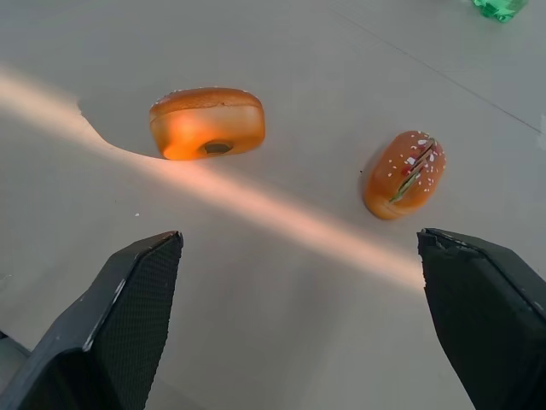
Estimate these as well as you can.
1. From this vantage point, how far off is the point at (377, 190)?
A) 66 cm
B) 27 cm
C) 102 cm
D) 42 cm
B
2. Next: the point at (451, 243) or the point at (354, 27), which is closer to the camera?
A) the point at (354, 27)
B) the point at (451, 243)
B
3. Find the distance between the point at (536, 130) and the camera.
A) 187 cm
B) 39 cm
C) 18 cm
D) 86 cm
B
